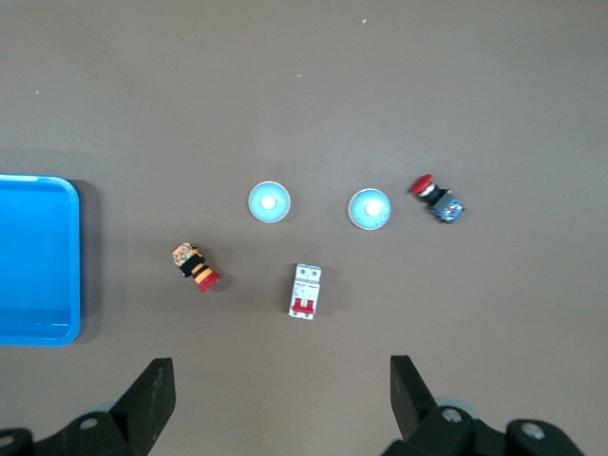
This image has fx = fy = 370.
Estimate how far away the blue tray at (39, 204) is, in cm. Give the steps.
True size ≈ 25.8 cm
Edges: (40, 177), (40, 345)
Apparent size = 345 - 177 = 168 px
Depth = focal length · true size / apparent size = 370 · 25.8 / 168 = 56.8 cm
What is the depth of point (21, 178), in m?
0.540
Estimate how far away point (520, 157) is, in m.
0.568
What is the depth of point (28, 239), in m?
0.577
